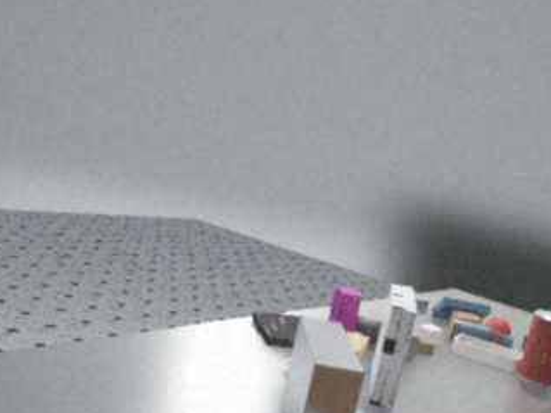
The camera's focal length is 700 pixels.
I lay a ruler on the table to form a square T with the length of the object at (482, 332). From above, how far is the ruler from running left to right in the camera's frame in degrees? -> 79 deg
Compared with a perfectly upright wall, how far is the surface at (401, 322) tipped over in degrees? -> 0 deg
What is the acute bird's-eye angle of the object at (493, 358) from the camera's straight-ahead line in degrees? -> 60 deg
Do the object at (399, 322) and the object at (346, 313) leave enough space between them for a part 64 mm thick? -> Yep
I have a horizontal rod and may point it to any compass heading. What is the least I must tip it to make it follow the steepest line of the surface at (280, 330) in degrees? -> 15 deg
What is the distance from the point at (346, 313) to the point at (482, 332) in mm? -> 319 mm
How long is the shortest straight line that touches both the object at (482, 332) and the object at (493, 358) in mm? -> 20 mm
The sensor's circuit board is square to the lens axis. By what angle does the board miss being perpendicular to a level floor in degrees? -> 6 deg
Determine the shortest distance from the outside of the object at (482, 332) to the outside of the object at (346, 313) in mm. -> 239 mm
